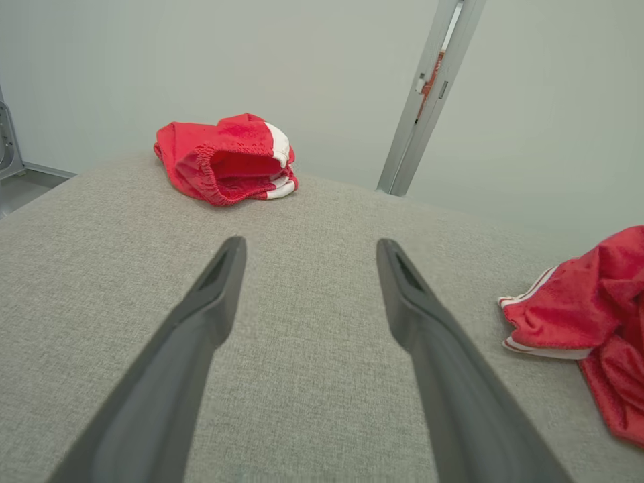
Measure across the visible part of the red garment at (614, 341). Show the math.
True size ≈ 13.6 cm
Endpoints: (614, 235), (614, 434)
Apparent size = 434 - 235 = 199 px
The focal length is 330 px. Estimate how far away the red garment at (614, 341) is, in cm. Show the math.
Distance = focal length × true size / apparent size = 330 × 13.6 / 199 = 22.6 cm
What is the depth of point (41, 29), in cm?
69.7
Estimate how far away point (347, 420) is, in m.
0.19
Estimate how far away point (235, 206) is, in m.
0.35
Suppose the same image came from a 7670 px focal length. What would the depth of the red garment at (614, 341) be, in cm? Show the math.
Distance = focal length × true size / apparent size = 7670 × 13.6 / 199 = 524.2 cm
